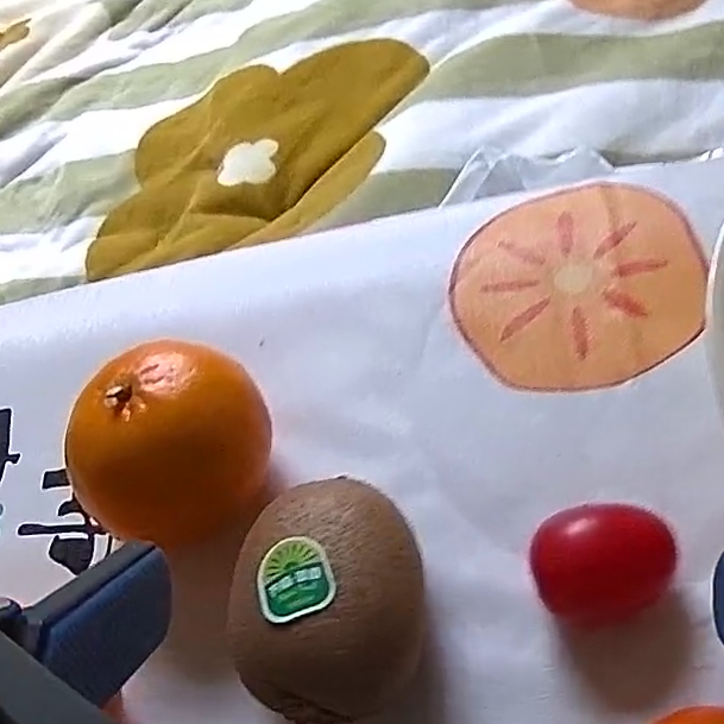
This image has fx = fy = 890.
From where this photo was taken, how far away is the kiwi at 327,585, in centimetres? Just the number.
19.6

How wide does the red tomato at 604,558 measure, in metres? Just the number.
0.035

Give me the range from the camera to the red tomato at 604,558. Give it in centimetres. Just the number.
19.9

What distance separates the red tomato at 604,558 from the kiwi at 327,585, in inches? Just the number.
2.5

